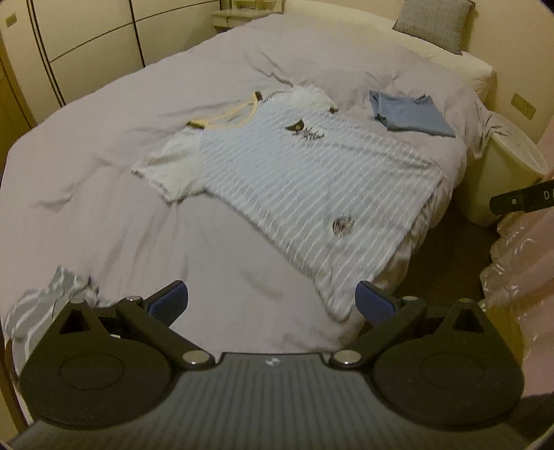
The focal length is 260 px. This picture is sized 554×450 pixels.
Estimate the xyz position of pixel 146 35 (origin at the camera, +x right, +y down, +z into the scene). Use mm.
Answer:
(-1009, -1485, 1406)

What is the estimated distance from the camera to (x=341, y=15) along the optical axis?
1.133 meters

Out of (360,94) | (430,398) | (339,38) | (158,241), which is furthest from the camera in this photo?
(339,38)

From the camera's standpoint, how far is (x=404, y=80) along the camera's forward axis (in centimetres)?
85.2

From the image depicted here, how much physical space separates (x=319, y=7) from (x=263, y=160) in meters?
1.405

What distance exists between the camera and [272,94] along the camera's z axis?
31.66 inches

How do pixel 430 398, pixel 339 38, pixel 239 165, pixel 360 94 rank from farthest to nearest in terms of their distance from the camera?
pixel 339 38
pixel 360 94
pixel 239 165
pixel 430 398

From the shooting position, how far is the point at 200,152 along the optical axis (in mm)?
626

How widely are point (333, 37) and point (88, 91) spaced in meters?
1.741

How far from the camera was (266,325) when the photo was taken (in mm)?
387

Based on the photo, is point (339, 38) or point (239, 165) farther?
point (339, 38)

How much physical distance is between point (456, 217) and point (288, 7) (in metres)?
1.711

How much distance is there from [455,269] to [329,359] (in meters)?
1.238

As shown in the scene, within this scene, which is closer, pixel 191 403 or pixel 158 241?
pixel 191 403

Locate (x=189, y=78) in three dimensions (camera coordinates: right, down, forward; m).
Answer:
(-0.360, -0.613, 0.898)

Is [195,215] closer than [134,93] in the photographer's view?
Yes

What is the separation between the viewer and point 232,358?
64 mm

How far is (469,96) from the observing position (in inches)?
31.69

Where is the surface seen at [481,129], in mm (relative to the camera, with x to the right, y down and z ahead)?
(878, -419, 793)

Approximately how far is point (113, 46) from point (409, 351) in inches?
87.97

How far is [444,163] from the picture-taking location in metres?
0.623

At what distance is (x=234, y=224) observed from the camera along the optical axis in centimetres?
49.7

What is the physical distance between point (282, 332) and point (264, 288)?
80 mm
